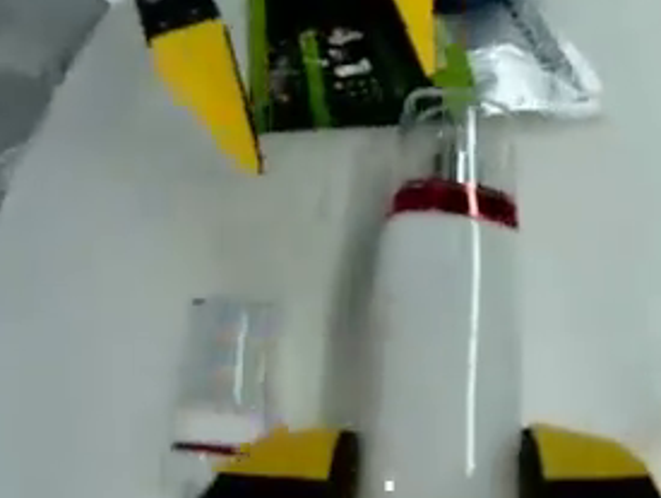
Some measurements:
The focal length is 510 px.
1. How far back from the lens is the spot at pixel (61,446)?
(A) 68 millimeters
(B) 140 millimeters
B
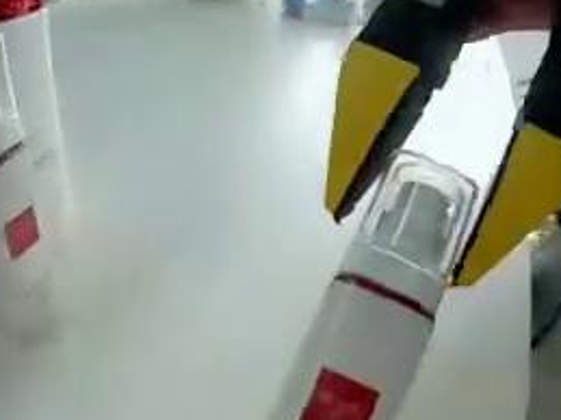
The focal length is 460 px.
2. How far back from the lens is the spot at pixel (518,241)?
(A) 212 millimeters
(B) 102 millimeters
B
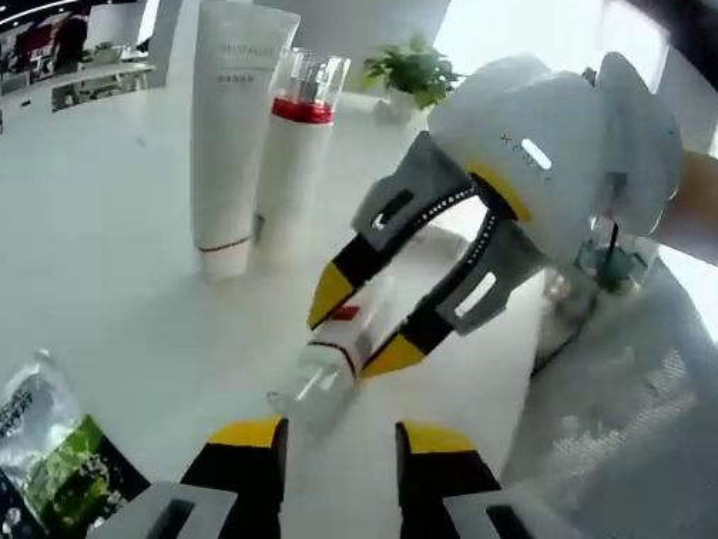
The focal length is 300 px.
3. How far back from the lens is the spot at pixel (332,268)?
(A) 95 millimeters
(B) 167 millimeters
B
